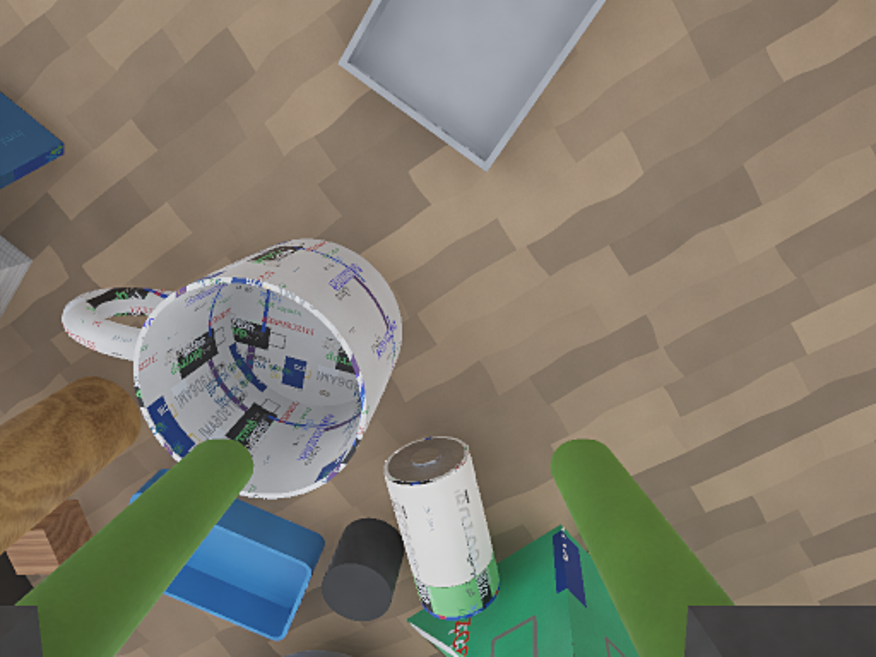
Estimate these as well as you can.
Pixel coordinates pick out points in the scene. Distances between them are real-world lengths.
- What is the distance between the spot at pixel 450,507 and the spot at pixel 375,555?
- about 4.6 cm
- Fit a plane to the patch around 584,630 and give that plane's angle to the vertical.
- about 0 deg
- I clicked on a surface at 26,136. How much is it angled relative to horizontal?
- about 59 deg
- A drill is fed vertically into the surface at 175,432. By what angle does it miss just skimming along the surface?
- about 0 deg
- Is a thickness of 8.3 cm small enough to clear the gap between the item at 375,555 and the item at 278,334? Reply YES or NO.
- NO
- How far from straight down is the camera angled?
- about 21 deg
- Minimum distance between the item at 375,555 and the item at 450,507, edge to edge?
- about 0.7 cm
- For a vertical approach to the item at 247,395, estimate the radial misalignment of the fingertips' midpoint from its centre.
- about 5.5 cm
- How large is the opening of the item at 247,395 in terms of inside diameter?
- about 6.7 cm
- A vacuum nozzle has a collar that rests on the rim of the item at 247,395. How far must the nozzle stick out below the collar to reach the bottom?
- about 5.7 cm
